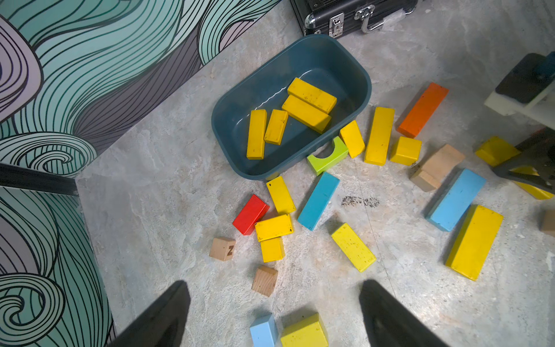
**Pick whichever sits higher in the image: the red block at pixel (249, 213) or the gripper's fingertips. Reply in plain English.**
The red block at pixel (249, 213) is higher in the image.

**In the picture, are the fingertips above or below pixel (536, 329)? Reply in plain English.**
The fingertips appear above pixel (536, 329) in the picture.

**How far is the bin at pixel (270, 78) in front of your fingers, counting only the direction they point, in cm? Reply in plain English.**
The fingertips would come level with the bin at pixel (270, 78) after a forward move of 32.9 cm.

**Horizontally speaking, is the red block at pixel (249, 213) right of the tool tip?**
no

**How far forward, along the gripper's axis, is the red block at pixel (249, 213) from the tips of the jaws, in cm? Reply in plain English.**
Ignoring sideways offset, the red block at pixel (249, 213) is ahead of the fingertips along the gripper's pointing direction by 19.3 cm.

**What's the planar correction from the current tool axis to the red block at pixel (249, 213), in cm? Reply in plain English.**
The sideways and vertical offset from the gripper's axis to the red block at pixel (249, 213) is 4.0 cm left and 10.6 cm down.

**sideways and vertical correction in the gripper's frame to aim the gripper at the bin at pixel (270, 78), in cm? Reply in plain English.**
The in-plane displacement from the gripper axis to the bin at pixel (270, 78) amounts to 0.7 cm left and 7.6 cm up.

